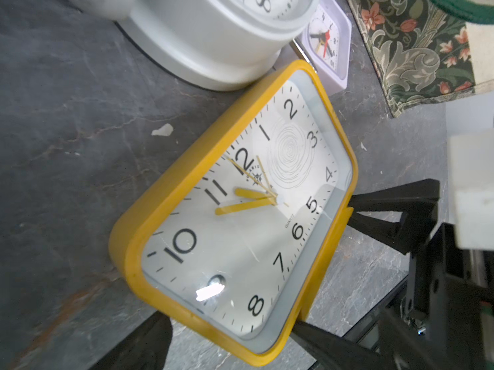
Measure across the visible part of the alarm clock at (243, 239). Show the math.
Physical size ≈ 15.0 cm
Endpoints: (169, 316), (345, 136)
Apparent size = √((345 − 169)² + (316 − 136)²) = 252 px
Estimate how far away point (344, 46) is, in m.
0.19
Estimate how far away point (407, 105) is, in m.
0.31
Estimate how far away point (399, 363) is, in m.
0.08
